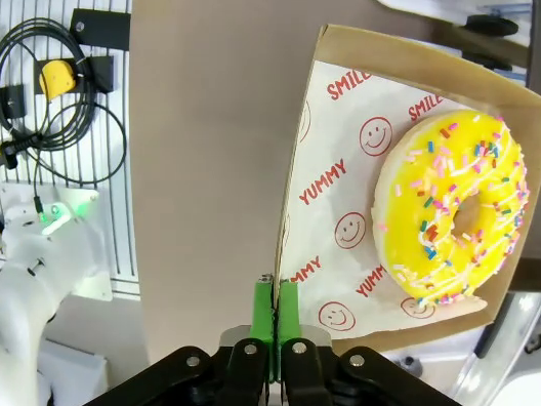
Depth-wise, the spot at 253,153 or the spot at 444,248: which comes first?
the spot at 444,248

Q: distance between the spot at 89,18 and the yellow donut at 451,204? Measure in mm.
573 mm

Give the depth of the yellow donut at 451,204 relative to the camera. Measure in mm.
140 mm

